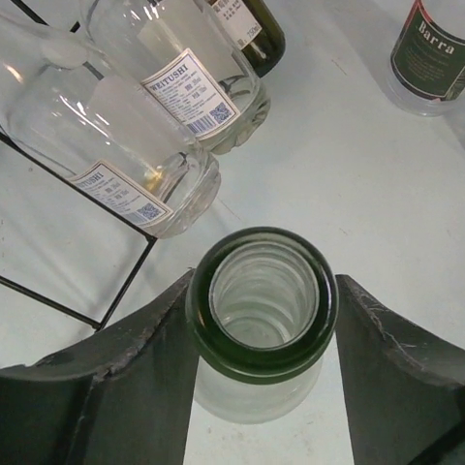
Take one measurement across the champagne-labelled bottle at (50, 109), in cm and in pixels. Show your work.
Actual span ≈ 8.3 cm
Edges: (22, 145), (99, 50)
Span in the image = √((99 - 22)² + (145 - 50)²) = 122 px
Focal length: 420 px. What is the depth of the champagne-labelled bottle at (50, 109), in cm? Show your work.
Depth = focal length · actual span / span in the image = 420 · 8.3 / 122 = 28.6 cm
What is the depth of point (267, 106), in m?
0.369
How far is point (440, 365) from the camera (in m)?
0.070
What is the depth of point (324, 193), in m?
0.414
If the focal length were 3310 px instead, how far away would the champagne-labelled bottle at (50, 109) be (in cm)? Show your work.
Depth = focal length · actual span / span in the image = 3310 · 8.3 / 122 = 225.2 cm
